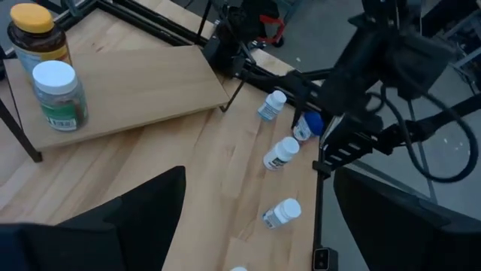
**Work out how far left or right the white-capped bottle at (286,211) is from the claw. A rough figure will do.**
Estimate: 76 mm to the right.

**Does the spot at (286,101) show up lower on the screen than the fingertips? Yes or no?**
No.

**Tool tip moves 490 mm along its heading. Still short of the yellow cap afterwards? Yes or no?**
No.

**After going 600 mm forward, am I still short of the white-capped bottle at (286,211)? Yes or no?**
No.

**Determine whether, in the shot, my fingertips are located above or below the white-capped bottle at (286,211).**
In the shot, the fingertips are above the white-capped bottle at (286,211).

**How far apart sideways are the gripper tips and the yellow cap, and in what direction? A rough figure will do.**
Maybe 318 mm to the left.

